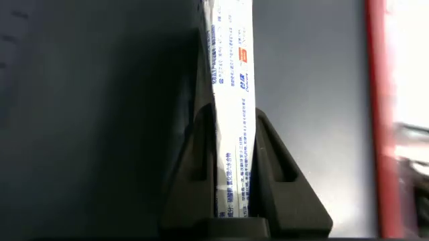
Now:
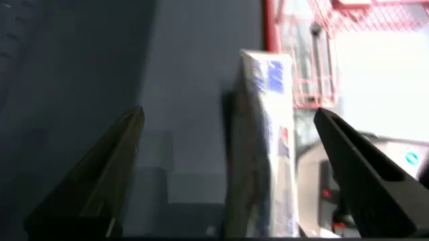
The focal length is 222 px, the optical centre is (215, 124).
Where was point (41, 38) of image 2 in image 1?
out of view
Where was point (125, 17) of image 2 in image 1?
out of view
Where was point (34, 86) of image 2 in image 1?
[33, 64]
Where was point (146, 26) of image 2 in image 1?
out of view
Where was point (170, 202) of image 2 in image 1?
out of view
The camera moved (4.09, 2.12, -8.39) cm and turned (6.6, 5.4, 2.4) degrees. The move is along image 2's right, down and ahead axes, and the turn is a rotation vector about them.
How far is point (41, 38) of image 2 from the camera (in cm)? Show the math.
In image 1: out of view, so can't triangulate
Estimated depth ≈ 28.0 cm
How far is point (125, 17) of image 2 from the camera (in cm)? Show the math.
In image 1: out of view, so can't triangulate
Estimated depth ≈ 28.0 cm
